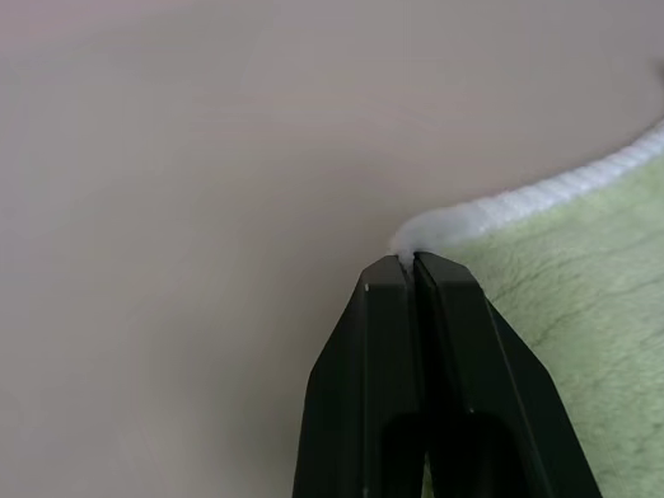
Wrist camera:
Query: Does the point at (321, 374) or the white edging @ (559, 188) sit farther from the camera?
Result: white edging @ (559, 188)
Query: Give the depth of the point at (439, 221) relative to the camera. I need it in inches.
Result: 4.2
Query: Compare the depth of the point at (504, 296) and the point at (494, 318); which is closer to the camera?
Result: point at (494, 318)
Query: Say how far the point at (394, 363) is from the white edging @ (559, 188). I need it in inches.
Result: 3.0
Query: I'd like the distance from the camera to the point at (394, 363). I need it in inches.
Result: 2.5
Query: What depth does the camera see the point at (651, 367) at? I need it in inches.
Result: 3.6
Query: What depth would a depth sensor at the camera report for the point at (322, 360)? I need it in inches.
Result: 2.7
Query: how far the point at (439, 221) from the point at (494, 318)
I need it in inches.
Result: 1.5
